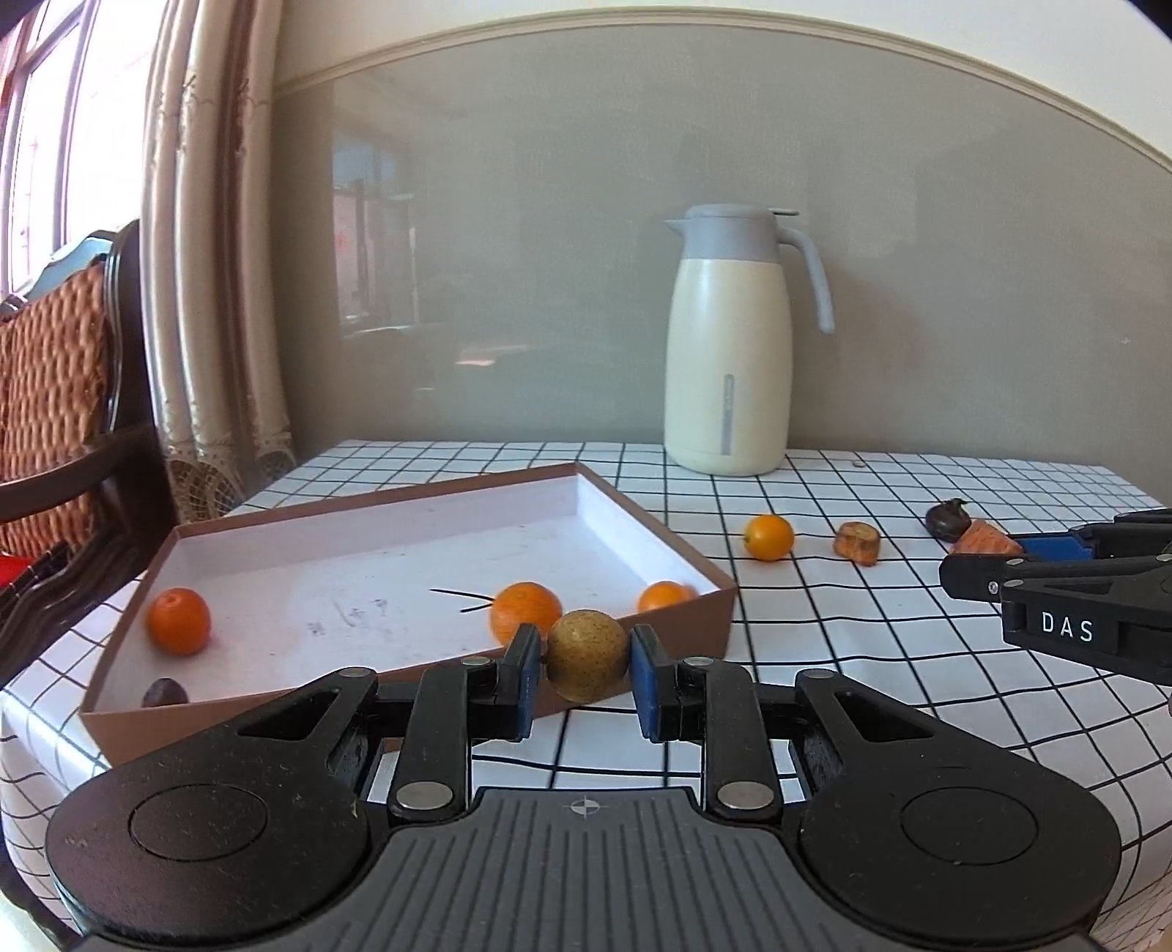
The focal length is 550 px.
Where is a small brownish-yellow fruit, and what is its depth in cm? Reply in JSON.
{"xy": [587, 649], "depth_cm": 13.9}
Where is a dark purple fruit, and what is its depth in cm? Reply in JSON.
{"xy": [946, 520], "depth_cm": 39.4}
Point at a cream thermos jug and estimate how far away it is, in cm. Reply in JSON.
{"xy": [730, 335], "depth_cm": 49.6}
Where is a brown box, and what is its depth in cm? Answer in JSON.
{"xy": [311, 589], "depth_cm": 34.4}
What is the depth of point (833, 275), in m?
0.578
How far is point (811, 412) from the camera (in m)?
0.641
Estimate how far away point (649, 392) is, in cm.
66.2
